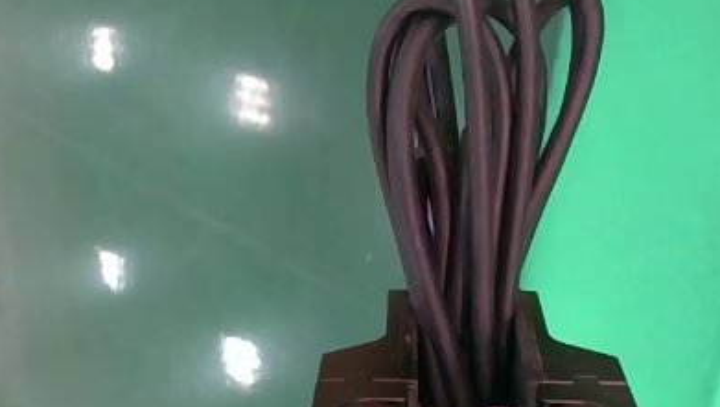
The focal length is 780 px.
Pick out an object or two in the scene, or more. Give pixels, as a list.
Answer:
- data cable (477,93)

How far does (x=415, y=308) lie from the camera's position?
0.488ft

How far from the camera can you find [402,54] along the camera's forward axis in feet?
0.476

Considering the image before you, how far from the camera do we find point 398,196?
147 millimetres

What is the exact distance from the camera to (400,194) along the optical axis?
147 mm
